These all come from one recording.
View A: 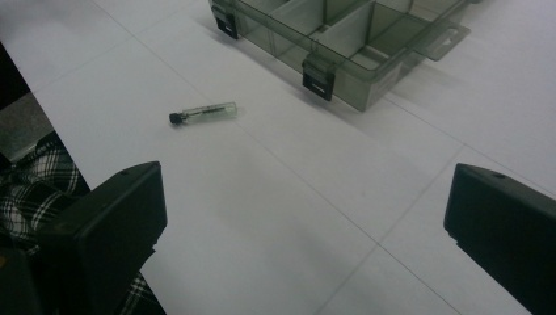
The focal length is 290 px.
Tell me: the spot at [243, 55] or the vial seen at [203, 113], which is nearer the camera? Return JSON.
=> {"answer": "vial seen at [203, 113]"}
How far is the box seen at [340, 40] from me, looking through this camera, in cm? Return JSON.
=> {"answer_cm": 21.5}
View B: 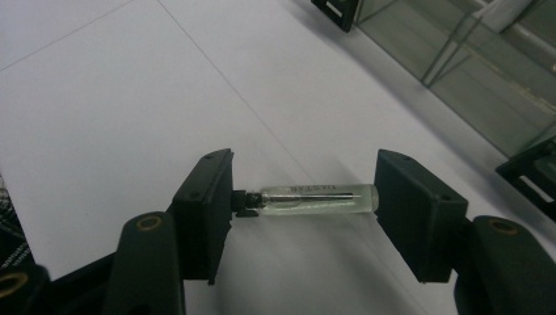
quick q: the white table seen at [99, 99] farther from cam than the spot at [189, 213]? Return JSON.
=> {"answer": true}
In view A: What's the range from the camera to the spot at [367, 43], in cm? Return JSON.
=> {"answer_cm": 24.4}
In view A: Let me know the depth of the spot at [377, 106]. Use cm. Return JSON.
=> {"answer_cm": 21.2}
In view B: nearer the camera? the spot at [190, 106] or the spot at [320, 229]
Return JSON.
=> {"answer": "spot at [320, 229]"}
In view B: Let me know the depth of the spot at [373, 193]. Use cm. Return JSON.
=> {"answer_cm": 8.7}
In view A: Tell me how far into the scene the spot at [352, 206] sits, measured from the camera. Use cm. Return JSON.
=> {"answer_cm": 17.5}
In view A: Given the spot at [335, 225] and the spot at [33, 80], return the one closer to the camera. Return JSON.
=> {"answer": "spot at [335, 225]"}
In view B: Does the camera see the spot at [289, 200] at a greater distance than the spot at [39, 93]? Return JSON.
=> {"answer": false}
